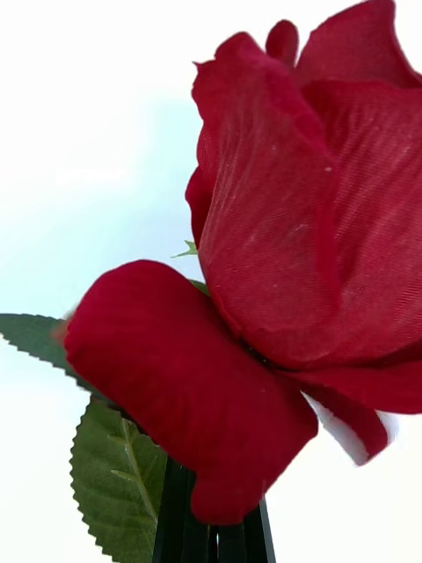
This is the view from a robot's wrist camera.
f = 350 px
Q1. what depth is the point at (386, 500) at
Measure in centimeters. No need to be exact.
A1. Roughly 17 centimeters.

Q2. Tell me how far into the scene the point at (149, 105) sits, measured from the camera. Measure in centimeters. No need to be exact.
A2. Roughly 17 centimeters.

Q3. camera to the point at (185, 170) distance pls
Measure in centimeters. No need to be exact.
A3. Roughly 17 centimeters.

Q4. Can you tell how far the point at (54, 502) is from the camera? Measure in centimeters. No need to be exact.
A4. Roughly 18 centimeters.

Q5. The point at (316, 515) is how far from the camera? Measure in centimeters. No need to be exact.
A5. Roughly 17 centimeters.

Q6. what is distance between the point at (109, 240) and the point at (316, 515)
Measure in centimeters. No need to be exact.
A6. Roughly 17 centimeters.

